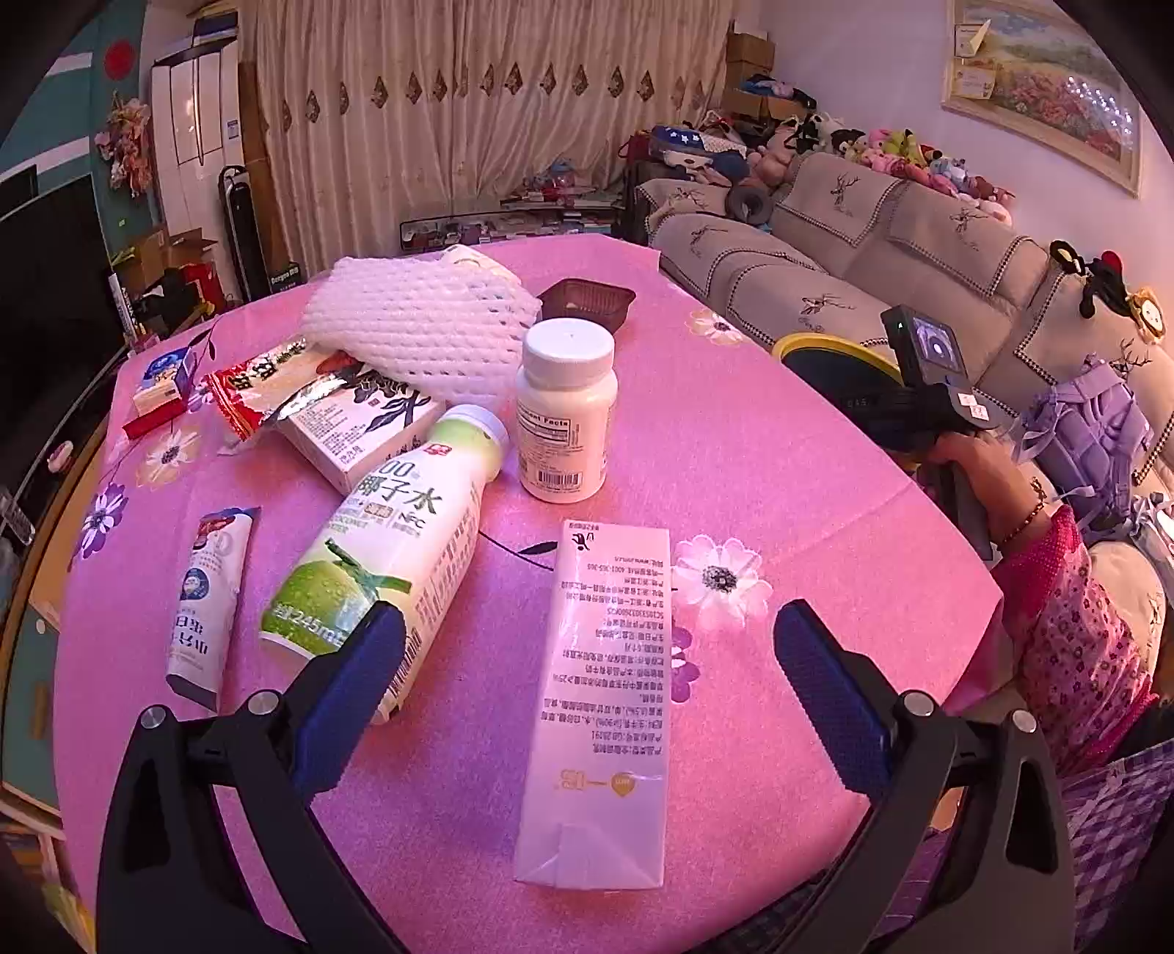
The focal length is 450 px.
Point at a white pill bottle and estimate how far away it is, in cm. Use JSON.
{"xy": [565, 410], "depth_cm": 19.1}
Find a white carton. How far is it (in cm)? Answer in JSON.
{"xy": [602, 704], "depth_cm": 11.6}
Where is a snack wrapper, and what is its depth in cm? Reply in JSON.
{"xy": [257, 382], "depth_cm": 22.5}
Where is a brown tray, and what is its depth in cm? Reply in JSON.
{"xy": [587, 301], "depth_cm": 36.0}
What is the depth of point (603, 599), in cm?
13.8
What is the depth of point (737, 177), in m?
1.859
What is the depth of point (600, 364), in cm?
18.5
